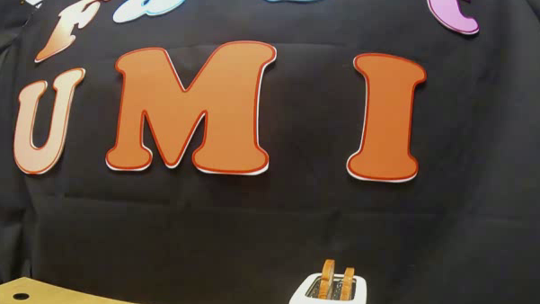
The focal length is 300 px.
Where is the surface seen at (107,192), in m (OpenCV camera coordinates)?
(-0.451, 0.106, 0.703)

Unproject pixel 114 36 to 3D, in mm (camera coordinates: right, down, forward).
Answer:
(-480, -438, 745)

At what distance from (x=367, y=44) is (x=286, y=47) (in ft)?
0.715

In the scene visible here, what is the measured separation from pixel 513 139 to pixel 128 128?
3.474ft

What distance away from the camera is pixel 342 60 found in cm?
71.3

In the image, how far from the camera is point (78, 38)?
2.483ft

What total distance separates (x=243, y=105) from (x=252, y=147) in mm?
122

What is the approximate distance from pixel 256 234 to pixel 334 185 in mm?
236

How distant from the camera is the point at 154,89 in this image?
0.713 meters

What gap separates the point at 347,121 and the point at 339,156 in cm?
10.2

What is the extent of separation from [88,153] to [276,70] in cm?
57.3

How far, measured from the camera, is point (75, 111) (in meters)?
0.726

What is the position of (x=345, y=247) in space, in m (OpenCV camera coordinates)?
(0.190, 0.268, 0.669)

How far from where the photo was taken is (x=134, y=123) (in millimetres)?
707

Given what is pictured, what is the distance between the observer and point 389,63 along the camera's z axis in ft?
2.303

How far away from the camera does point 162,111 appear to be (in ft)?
2.317

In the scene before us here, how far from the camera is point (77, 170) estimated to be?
0.712 metres

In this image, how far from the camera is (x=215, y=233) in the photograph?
26.95 inches
